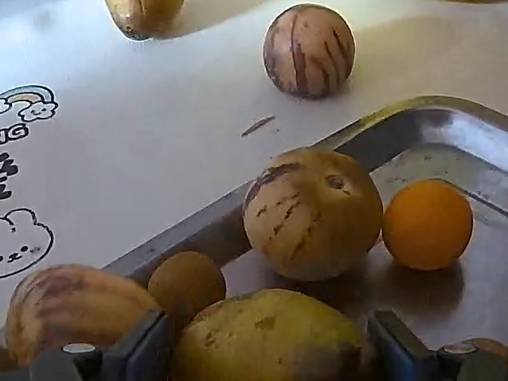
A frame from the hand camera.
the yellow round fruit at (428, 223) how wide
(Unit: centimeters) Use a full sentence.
To grasp the yellow round fruit at (428, 223), the gripper must open about 3.2cm.
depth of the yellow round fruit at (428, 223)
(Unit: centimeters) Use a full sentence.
The photo places the yellow round fruit at (428, 223) at a depth of 19.8cm.
